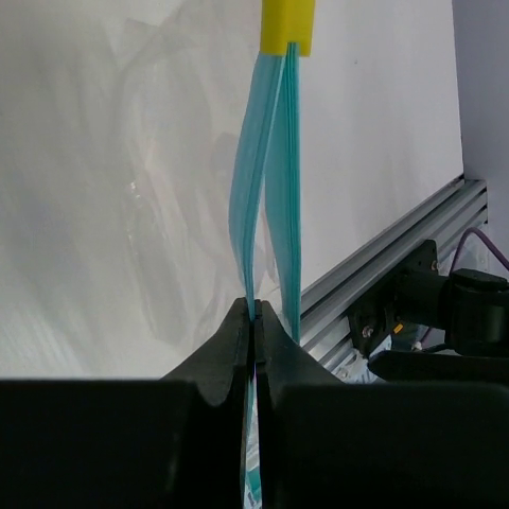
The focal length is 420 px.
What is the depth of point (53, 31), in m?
0.228
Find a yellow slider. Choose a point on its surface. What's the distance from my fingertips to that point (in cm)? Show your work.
Where the fingertips would meet: pixel (255, 312), depth ≈ 14.9 cm
Yellow slider: pixel (287, 18), depth ≈ 10.1 cm
Forward = object depth − fingertip depth = 10.1 − 14.9 = -4.8 cm
Right of the fingertips ≈ 0.9 cm
Down from the fingertips ≈ -7.8 cm
Straight-line distance = √(forward² + right² + down²) = √((-4.8)² + 0.9² + (-7.8)²) = 9.2 cm
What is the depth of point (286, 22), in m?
0.101
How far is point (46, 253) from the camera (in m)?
0.239
